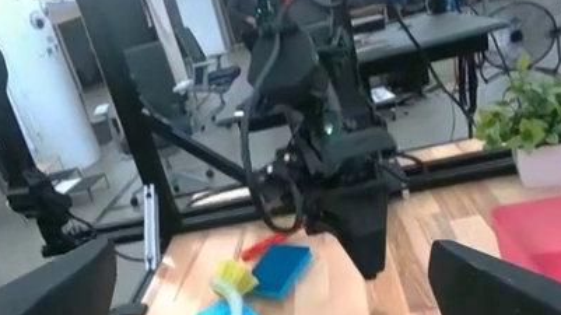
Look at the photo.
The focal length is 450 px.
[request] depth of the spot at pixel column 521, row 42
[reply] 400.7 centimetres
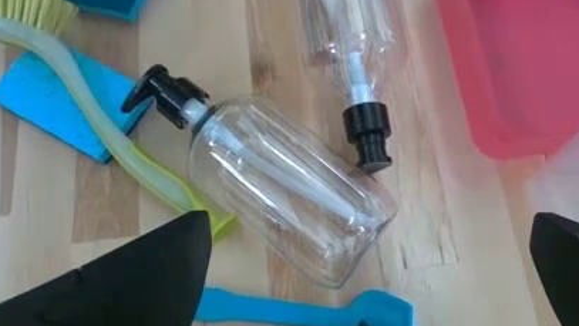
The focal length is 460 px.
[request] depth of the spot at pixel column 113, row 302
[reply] 7.1 centimetres
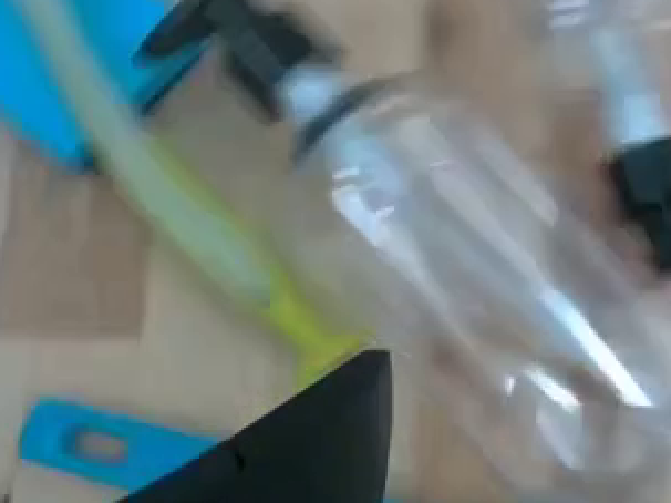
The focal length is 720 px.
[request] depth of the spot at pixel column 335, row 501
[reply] 8.0 centimetres
